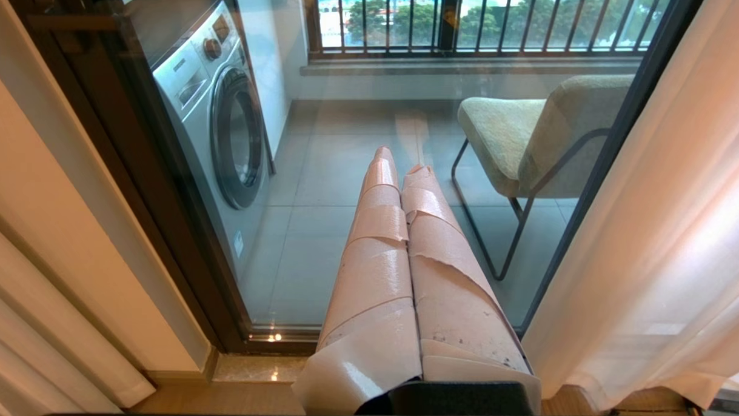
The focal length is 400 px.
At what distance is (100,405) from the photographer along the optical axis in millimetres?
1043

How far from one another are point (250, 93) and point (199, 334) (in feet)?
2.525

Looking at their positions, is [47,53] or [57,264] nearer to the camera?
[47,53]

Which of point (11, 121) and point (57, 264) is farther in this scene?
point (57, 264)

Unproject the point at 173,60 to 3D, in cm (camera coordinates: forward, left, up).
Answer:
(70.5, 35.3, 26.6)

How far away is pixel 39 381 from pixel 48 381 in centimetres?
2.3

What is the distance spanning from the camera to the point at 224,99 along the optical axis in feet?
2.493

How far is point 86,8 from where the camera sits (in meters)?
0.557

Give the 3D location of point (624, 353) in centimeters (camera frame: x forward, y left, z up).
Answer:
(97.0, -63.2, -36.0)

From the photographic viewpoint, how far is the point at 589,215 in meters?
0.805

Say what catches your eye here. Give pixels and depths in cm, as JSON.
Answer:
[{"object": "chair", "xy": [535, 134], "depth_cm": 76.4}]

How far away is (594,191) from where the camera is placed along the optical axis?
31.78 inches

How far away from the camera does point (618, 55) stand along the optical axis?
643 millimetres

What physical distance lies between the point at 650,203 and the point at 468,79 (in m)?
0.367

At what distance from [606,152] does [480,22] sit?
356 mm

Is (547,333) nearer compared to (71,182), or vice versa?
(71,182)

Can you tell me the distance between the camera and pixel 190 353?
110.3 centimetres

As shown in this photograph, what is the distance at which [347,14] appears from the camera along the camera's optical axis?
0.642 metres
